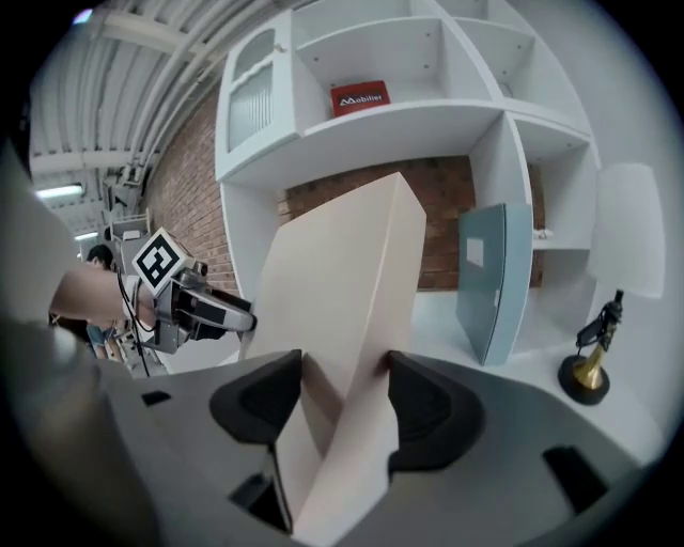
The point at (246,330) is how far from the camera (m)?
Roughly 0.18 metres.
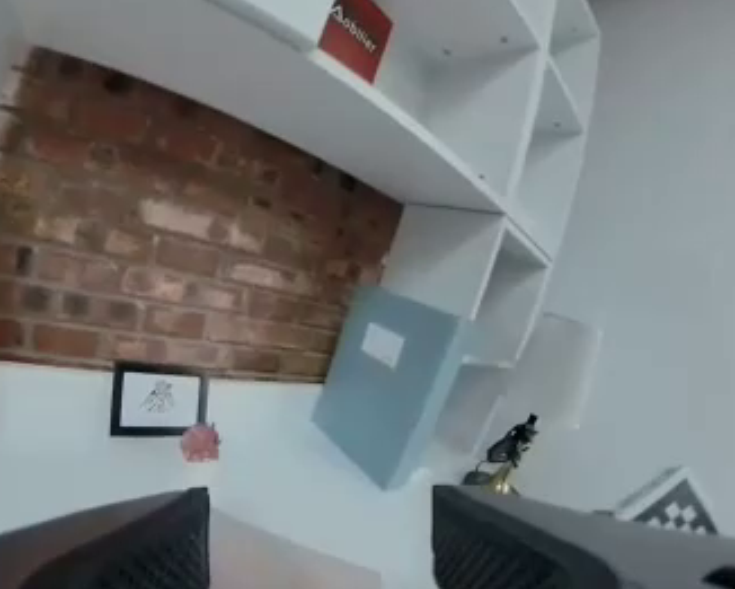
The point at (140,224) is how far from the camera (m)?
Roughly 0.47 metres.
